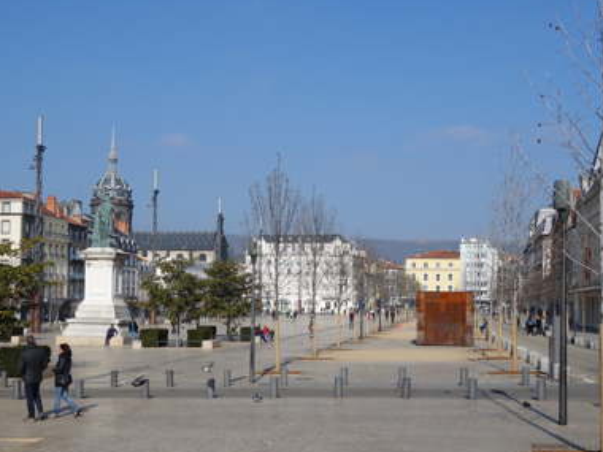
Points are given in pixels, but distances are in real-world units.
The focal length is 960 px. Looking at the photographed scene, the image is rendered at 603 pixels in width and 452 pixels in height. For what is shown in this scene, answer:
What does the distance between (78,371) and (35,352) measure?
1284 cm

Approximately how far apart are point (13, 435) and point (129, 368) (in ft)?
55.1

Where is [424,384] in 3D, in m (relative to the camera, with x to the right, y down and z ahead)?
(3.50, 4.55, 27.57)

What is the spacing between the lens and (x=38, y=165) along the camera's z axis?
191 ft

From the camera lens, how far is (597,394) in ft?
81.8

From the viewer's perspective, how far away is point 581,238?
60.8 metres

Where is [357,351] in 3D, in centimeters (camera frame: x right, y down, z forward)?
(273, 614, 4692)

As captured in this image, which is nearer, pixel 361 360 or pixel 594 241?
pixel 361 360

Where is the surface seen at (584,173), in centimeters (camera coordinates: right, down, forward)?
(502, -92, 1759)

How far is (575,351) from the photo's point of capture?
163 feet

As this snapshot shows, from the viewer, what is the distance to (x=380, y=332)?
7777 cm

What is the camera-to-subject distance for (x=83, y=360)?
37.3 m

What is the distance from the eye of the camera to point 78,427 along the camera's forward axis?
58.0ft

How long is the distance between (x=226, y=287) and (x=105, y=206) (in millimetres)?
8700

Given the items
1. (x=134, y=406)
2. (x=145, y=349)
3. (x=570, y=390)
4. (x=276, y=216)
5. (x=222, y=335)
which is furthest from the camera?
(x=222, y=335)

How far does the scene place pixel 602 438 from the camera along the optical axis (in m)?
13.8

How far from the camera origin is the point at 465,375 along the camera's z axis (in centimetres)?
2878

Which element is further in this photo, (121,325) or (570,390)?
(121,325)

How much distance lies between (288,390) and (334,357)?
16.1 metres

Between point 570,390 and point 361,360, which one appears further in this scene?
point 361,360

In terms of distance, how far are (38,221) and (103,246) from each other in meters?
4.11

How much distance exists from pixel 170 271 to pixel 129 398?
3302 centimetres

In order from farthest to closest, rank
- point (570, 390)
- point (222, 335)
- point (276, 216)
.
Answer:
point (222, 335)
point (276, 216)
point (570, 390)
